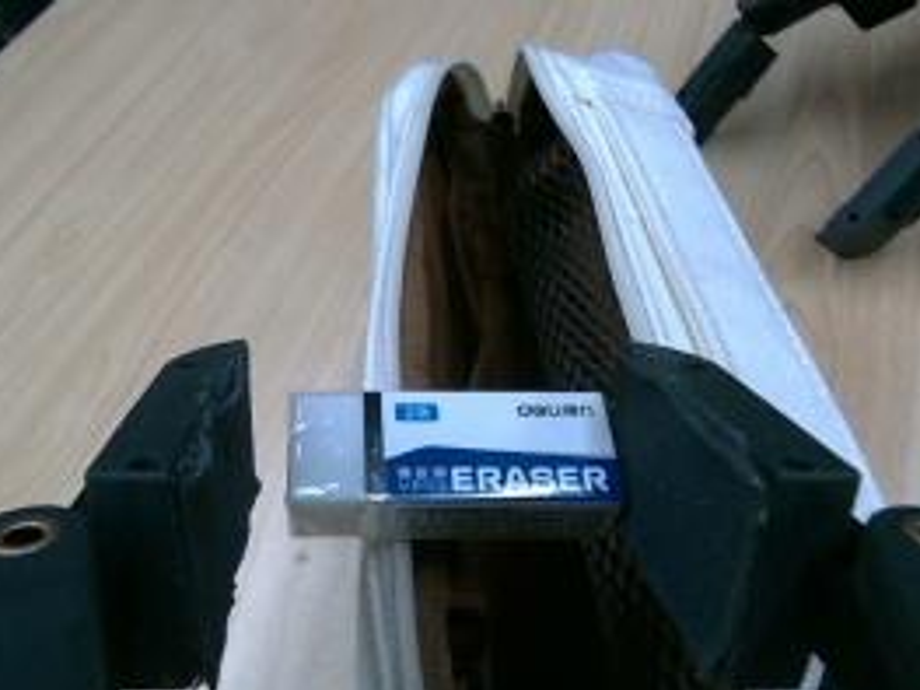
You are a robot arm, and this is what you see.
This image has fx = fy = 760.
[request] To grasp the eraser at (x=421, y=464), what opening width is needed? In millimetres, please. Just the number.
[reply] 20
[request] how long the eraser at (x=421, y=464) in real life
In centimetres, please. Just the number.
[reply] 4.4
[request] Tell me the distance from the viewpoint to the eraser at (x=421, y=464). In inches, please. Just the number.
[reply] 3.9
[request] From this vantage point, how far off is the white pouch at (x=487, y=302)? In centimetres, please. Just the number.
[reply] 18.4
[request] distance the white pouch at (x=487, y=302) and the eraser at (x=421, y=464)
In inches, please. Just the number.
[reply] 3.7
